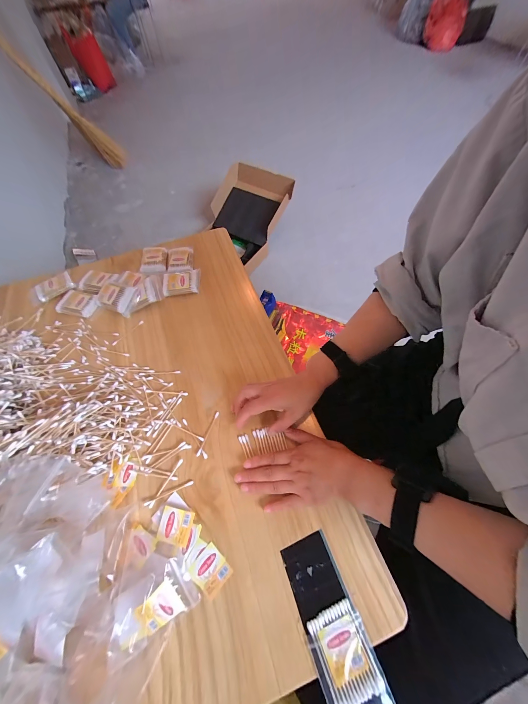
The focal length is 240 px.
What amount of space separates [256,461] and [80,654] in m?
0.262

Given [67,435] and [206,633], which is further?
[67,435]

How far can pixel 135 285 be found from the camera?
51.2 centimetres

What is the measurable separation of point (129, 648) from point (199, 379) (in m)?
0.316

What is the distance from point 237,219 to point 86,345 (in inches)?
47.02

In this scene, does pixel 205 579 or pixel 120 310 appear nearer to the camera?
pixel 205 579

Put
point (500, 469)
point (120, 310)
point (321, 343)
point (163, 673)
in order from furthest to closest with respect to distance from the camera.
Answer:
point (321, 343)
point (120, 310)
point (163, 673)
point (500, 469)

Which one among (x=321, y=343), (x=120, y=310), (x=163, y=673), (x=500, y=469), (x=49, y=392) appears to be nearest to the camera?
(x=500, y=469)

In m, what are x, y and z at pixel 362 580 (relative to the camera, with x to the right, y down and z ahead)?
(0.120, 0.278, 0.286)

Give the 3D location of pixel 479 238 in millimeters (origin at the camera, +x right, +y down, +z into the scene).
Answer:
(177, -94, 194)

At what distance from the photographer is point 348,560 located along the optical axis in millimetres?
295

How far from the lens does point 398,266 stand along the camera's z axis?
296mm

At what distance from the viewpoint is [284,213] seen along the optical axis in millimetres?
1224

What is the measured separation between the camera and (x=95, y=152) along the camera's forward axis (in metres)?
1.948

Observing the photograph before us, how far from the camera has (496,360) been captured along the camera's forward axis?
17.1 cm

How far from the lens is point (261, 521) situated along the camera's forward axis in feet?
1.045

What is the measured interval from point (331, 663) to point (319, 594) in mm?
54

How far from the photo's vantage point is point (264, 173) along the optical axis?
127.1cm

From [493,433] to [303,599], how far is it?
0.282 meters

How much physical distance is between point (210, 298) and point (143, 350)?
0.171 meters

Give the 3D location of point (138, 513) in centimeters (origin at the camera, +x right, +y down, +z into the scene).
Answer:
(-17.4, 22.4, 32.7)

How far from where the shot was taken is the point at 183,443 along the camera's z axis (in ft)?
1.194

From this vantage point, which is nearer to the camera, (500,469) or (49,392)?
(500,469)
